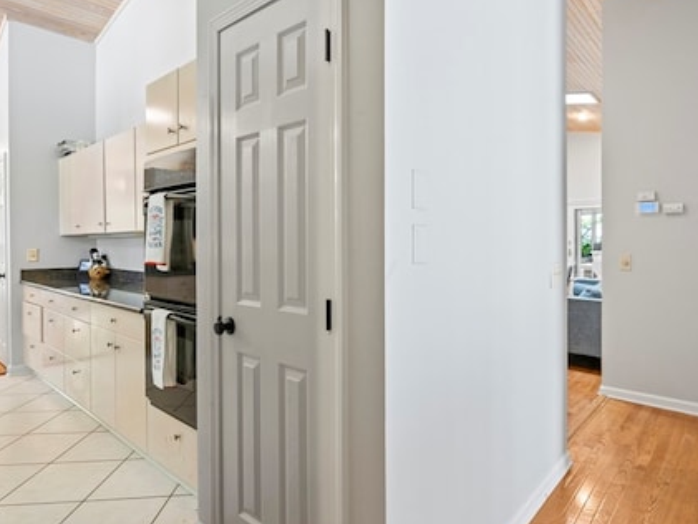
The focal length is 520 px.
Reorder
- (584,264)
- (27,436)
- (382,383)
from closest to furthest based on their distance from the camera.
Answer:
(382,383) < (27,436) < (584,264)

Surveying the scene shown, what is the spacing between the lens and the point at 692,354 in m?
3.44

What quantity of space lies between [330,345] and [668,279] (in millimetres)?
2993

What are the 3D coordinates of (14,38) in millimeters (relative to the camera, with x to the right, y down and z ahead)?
(-3008, -2028, 4873)

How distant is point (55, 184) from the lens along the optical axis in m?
5.14

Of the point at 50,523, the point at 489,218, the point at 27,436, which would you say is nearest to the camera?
the point at 489,218

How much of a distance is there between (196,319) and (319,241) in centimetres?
92

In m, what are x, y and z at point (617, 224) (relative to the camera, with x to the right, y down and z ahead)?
(1.99, -0.28, 3.69)

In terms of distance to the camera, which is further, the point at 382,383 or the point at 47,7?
the point at 47,7

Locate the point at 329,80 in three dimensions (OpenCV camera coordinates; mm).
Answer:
(-57, -547, 1543)

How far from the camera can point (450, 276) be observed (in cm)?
167

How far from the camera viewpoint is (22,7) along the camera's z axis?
4.60 meters

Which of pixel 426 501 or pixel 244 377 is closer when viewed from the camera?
pixel 426 501

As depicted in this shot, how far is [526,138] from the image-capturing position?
220cm

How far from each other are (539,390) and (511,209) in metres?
0.89

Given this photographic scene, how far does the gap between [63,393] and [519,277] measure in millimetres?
3648

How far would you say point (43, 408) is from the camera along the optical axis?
4.08 m

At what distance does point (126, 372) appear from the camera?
309 cm

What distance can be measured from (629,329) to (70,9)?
5.35 meters

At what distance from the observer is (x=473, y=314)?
5.93 ft

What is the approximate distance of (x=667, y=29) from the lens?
3.41m

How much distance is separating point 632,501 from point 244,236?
2120 mm

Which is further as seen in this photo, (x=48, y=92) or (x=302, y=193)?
(x=48, y=92)
